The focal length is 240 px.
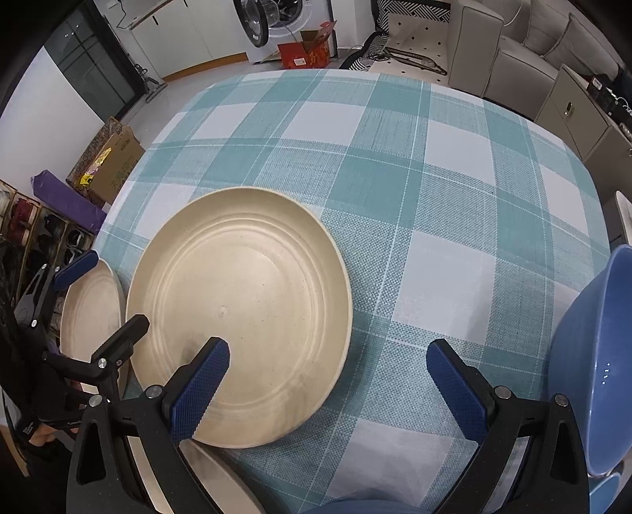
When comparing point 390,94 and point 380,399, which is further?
point 390,94

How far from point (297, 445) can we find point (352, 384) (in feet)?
0.208

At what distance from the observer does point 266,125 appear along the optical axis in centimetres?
24.2

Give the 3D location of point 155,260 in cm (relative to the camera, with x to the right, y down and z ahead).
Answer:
(-16.0, -1.3, 18.4)

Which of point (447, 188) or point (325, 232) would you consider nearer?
point (325, 232)

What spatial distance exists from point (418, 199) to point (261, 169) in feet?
0.499

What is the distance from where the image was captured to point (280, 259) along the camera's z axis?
18.5 centimetres

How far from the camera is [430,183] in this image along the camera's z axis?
0.192 metres

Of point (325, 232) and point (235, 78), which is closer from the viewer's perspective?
point (325, 232)

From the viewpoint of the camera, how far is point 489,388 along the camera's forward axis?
6.5cm

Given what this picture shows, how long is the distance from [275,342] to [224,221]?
0.112 metres

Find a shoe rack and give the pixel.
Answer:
[35,229]

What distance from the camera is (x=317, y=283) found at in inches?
6.59

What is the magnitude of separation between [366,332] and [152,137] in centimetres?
174.4

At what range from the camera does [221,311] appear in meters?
0.178

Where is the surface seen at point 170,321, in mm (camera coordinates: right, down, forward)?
(-140, 42, 180)

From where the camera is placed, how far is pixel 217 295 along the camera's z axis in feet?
0.597

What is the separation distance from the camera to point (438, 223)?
0.591 feet
